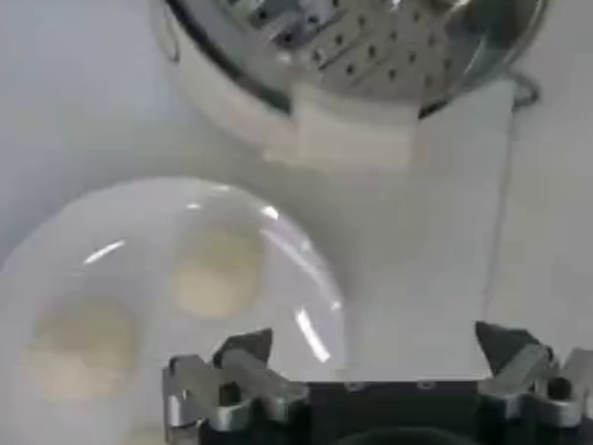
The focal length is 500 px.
Which sits further from the lens, pixel x=571, y=12 or the plate at x=49, y=312?
pixel x=571, y=12
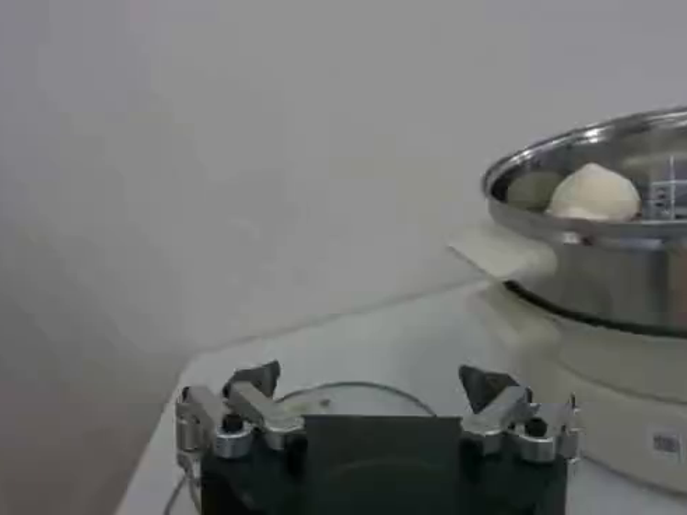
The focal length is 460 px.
Which sits further from the lens, pixel x=34, y=167 or the steamer at x=645, y=274?
pixel x=34, y=167
